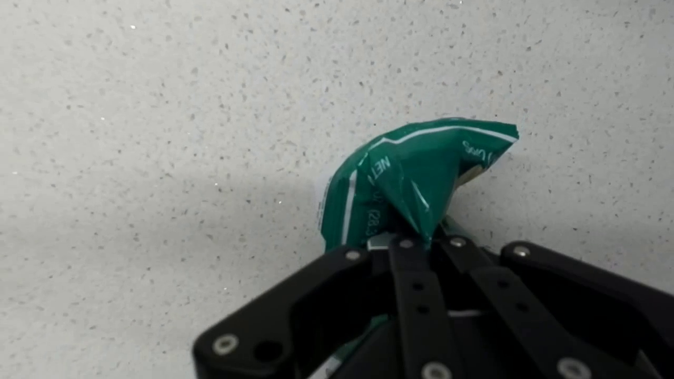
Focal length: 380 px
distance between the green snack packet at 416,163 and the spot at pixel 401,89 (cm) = 9.0
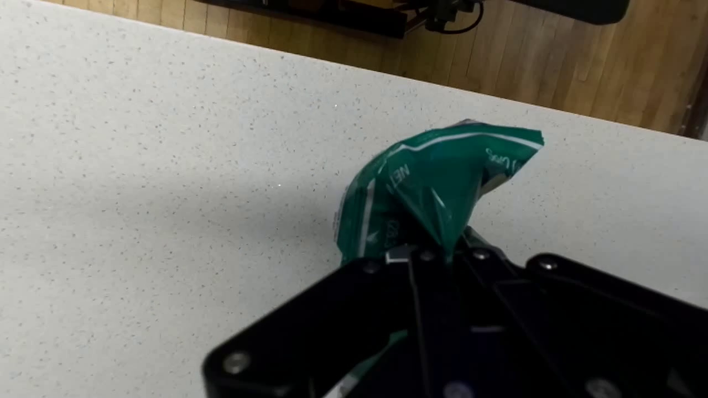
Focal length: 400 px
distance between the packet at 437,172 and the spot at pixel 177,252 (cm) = 35.6
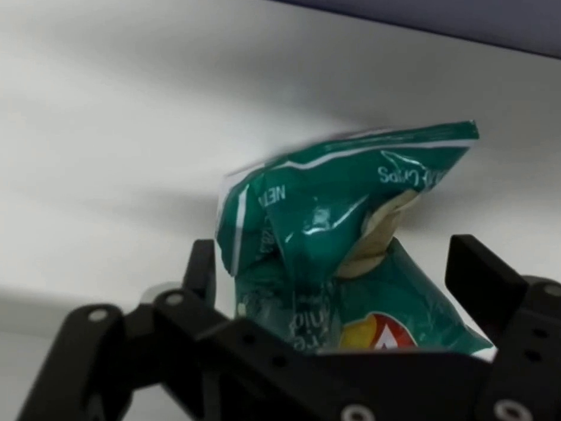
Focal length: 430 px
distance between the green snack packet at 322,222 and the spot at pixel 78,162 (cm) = 12.1
